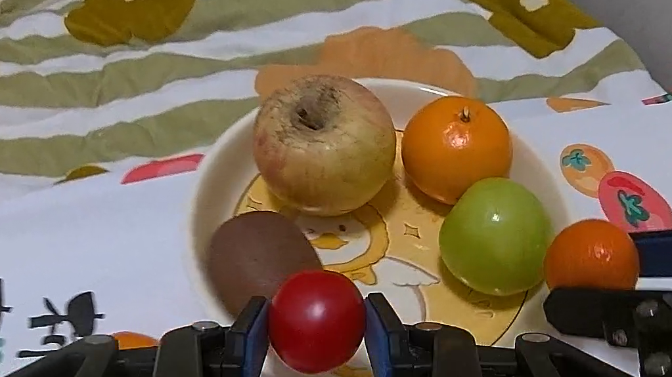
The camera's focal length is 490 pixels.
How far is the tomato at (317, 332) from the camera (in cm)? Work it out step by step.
Real size: about 3.1 cm
Edges: (317, 270), (317, 374)
Apparent size = 374 - 270 = 104 px
Distance from the camera = focal length * real size / apparent size = 490 * 3.1 / 104 = 14.6 cm
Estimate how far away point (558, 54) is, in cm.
66.0
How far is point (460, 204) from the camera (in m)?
0.216
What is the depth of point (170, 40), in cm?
73.0
